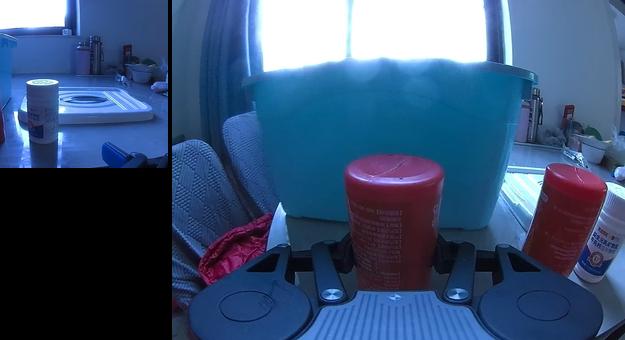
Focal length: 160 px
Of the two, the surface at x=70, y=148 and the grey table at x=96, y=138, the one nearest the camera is the surface at x=70, y=148.
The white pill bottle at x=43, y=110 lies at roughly 20.4 centimetres from the camera.
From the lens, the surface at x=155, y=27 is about 106.1 centimetres away.
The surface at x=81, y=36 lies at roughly 96.5 centimetres from the camera.
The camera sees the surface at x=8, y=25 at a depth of 101.8 centimetres.
